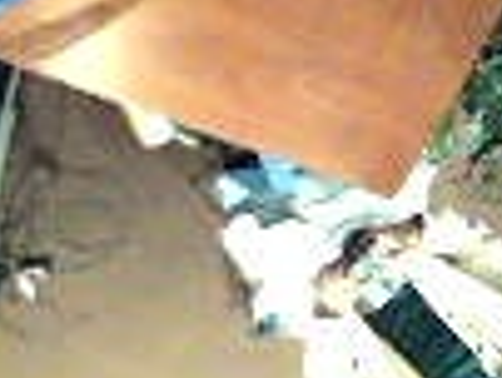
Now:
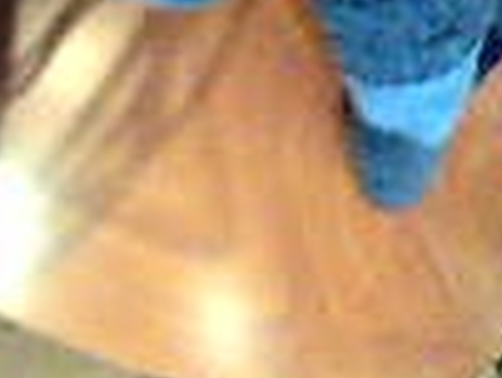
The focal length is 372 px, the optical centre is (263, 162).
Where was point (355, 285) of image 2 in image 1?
out of view
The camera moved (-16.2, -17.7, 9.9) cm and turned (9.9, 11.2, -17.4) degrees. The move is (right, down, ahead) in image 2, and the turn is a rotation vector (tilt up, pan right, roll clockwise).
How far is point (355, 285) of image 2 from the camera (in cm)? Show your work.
Match in image 1: out of view, so can't triangulate
Depth by eye: about 15.9 cm
